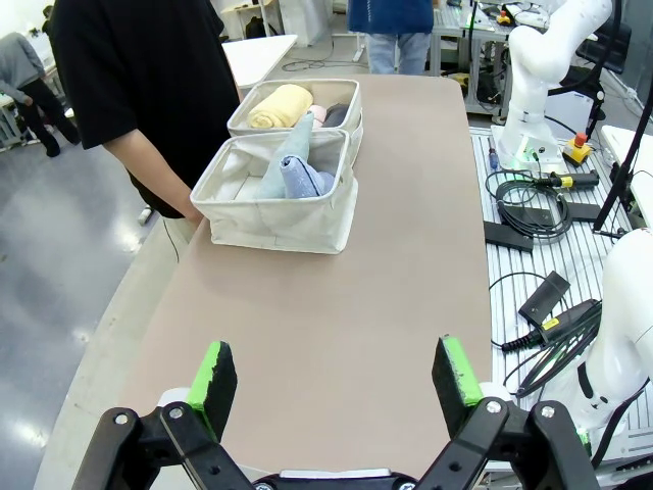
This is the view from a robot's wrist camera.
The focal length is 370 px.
Which is at less depth: the spot at pixel column 429, row 202 or the spot at pixel column 331, row 29?
The spot at pixel column 429, row 202
Which is at less depth: the spot at pixel column 63, row 293 or the spot at pixel column 188, row 266?
The spot at pixel column 188, row 266
Which is at less depth: the spot at pixel column 200, row 60 or the spot at pixel column 483, row 292?
The spot at pixel column 483, row 292
Distance of the spot at pixel column 33, row 320 from the lens? Round it.
1.76 m
Please estimate how far the spot at pixel column 188, row 266 lies from the spot at pixel column 331, row 29. Round it.
4.73 m
